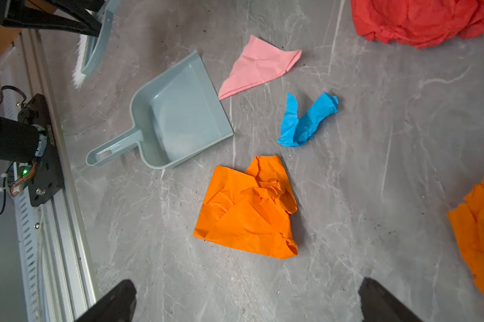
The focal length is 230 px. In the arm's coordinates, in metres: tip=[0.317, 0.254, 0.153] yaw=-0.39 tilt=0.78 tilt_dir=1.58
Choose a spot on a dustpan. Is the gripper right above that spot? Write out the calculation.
Dustpan: at (181, 122)
Spot straight below the gripper: (293, 251)
Offset right in the picture ≈ -0.144 m
Offset up in the picture ≈ 0.144 m
Picture right, in the arm's axes = (cos(yaw), sin(yaw)) = (cos(-0.39), sin(-0.39)) = (0.925, -0.380)
Picture up, in the arm's axes = (-sin(yaw), cos(yaw)) = (0.380, 0.925)
Move = offset right · picture right + offset up · picture up = -0.144 · (0.925, -0.380) + 0.144 · (0.380, 0.925) = (-0.078, 0.188) m
Target = tip + move = (0.317, 0.254) + (-0.078, 0.188) = (0.239, 0.442) m
Distance to move = √((-0.078)² + 0.188²) = 0.204 m
Lined up (within 0.02 m)? 0.204 ≥ 0.02, so no
